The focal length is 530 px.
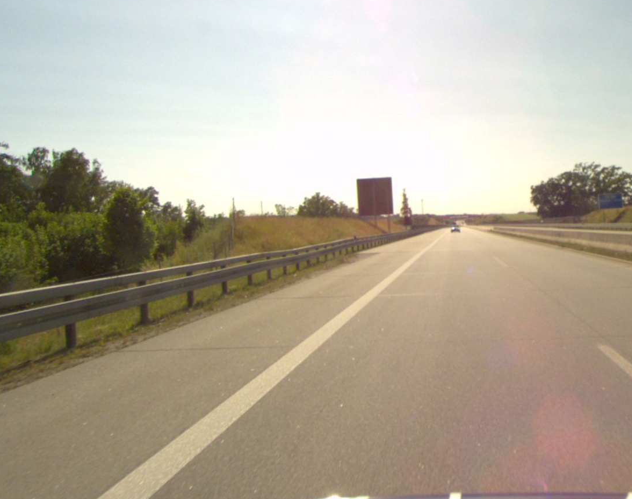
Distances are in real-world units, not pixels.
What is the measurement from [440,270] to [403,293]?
5.81m

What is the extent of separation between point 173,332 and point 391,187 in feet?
234

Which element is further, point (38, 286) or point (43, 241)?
point (43, 241)

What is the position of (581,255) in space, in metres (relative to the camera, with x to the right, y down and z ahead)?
(12.58, 0.34, 22.90)

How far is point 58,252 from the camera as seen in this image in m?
45.7

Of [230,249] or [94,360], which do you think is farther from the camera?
[230,249]

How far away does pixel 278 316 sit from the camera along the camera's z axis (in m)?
10.6

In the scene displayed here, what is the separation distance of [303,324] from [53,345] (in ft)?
12.0

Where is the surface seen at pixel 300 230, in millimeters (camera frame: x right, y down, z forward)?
(-675, -1387, 39008)

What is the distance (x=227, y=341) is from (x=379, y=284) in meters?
7.04

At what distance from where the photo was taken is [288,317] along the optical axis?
413 inches

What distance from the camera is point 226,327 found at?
9.89 m

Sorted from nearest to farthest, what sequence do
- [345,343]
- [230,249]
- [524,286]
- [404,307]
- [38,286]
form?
[345,343] < [404,307] < [524,286] < [230,249] < [38,286]

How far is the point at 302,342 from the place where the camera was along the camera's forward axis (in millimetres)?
8184

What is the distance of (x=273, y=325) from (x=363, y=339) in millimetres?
2291

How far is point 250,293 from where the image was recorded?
1479 cm

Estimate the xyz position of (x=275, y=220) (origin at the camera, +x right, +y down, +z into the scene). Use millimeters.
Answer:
(-2275, -1923, 37217)

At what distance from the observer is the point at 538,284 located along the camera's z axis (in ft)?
43.0

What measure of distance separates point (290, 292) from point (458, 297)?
476cm

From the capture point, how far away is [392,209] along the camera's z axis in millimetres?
79077

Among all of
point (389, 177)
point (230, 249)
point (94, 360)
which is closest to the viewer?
point (94, 360)

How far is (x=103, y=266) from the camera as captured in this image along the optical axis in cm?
4840

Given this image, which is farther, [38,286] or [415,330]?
[38,286]
